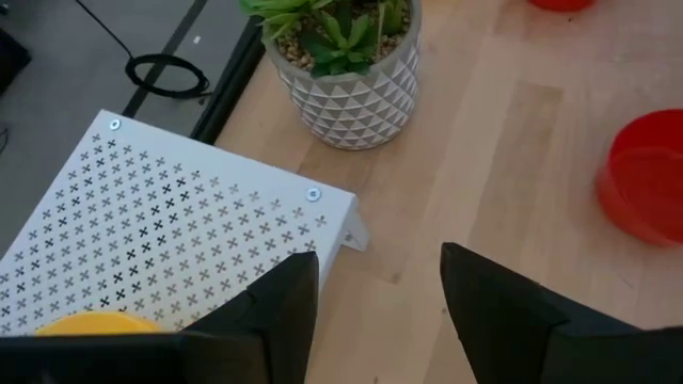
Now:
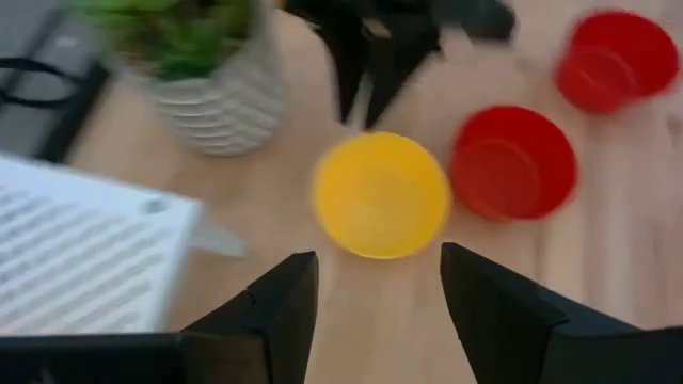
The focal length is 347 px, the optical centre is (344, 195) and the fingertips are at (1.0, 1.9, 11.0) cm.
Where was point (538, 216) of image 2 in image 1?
out of view
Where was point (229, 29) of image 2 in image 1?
[391, 26]
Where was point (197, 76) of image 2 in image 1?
[352, 70]
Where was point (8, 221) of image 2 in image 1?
[183, 198]
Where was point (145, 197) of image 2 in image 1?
[307, 184]
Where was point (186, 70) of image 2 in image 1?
[340, 65]
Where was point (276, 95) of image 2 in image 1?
[410, 90]
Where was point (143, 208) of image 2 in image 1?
[305, 194]
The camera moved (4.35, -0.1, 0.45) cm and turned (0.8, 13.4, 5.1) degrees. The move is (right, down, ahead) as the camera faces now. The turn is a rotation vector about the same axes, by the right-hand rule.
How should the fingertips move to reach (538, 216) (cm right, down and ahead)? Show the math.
Same point in image 1: out of view, so can't triangulate
Depth by eye ≈ 31.3 cm
Right of the camera ≈ 17.7 cm
Down from the camera ≈ 1.9 cm
From the fingertips = (right, down, depth) - fingertips = (17.7, 1.9, 31.3) - (1.0, 1.9, 11.0) = (16.7, 0.0, 20.3) cm
Would the fingertips close on that exact spot? no
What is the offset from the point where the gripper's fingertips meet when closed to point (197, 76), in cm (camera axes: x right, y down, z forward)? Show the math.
Same point in image 1: (352, 70)
Lens distortion: small
Without the rotation = (352, 70) rotated by (-0.8, -13.4, -5.1) degrees = (259, 76)
Parallax in x = 259 - 197 = 62 px
Pixels from centre = 259 - 344 = -85 px
Depth = (focal length × move right - pixels from centre × move ahead) / parallax = (347 × 4.35 - (-85) × 0.45) / 62 = (1509.45 - (-38.25)) / 62 = 1547.7 / 62 = 25.0 cm
Right of the camera ≈ -10.7 cm
Down from the camera ≈ -8.7 cm
From the fingertips = (right, down, depth) - fingertips = (-10.7, -8.7, 25.0) - (1.0, 1.9, 11.0) = (-11.7, -10.6, 14.0) cm
Would the fingertips close on that exact spot? no
